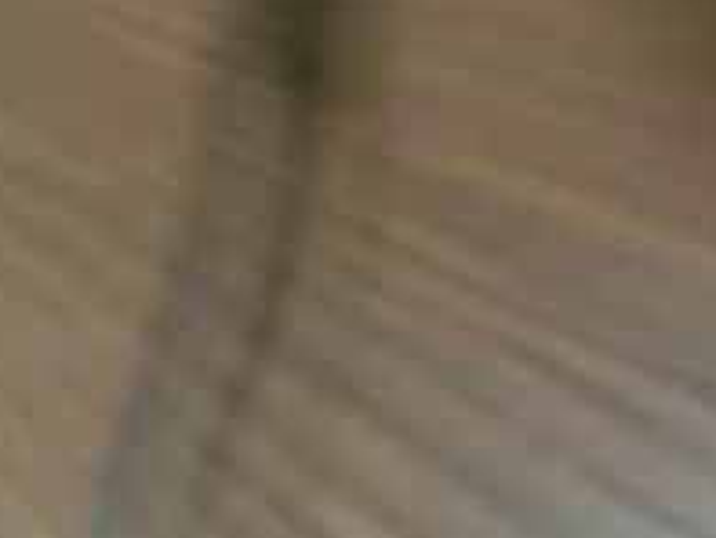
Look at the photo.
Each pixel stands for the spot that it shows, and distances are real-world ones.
The estimated distance from the point at (670, 52) to the point at (579, 470) is 5 cm.
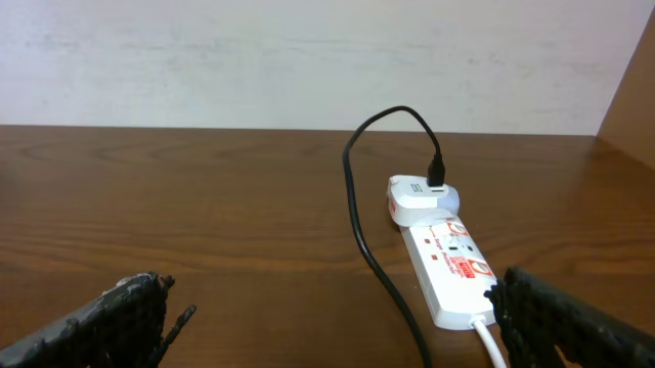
The estimated distance from the point at (47, 78) to the point at (91, 77) is 7 cm.
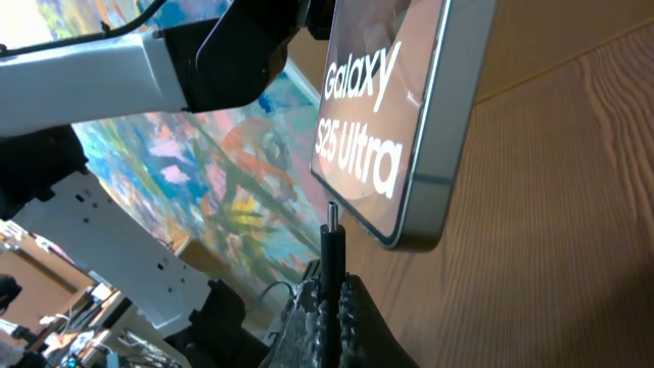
The estimated distance from the point at (472, 255) to the point at (310, 145) is 63 cm.
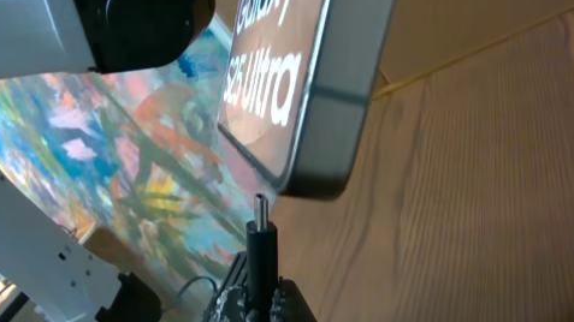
The estimated distance from the point at (520, 260) to the point at (412, 246) is 11 cm.
